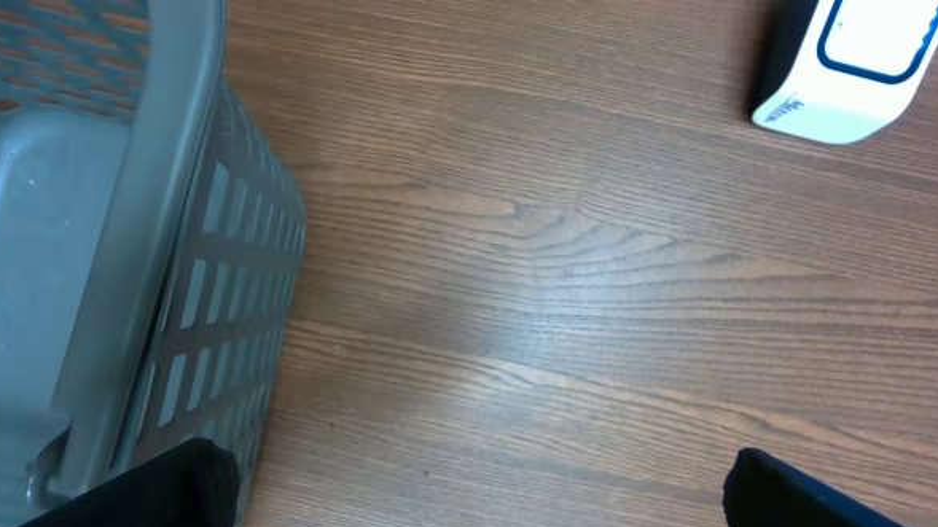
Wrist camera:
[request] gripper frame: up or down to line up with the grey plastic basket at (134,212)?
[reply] You'd move up.
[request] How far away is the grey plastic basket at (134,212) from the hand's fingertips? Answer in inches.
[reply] Close to 3.7 in.
